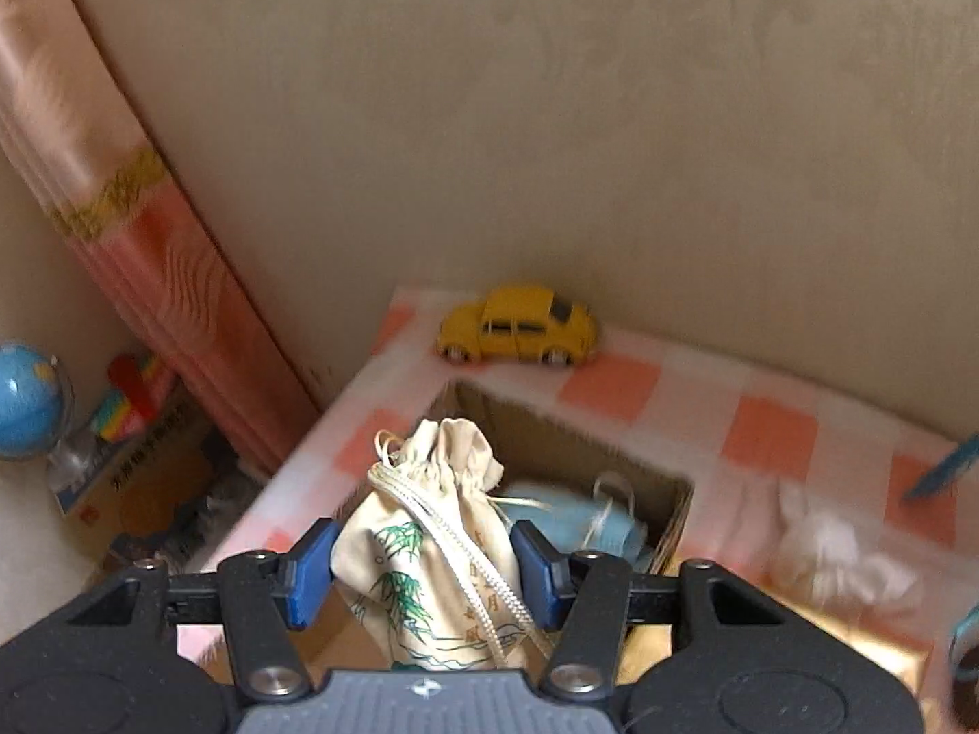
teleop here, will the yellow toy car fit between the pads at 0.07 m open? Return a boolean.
true
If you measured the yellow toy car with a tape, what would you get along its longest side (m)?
0.111 m
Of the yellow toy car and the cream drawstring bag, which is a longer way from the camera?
the yellow toy car
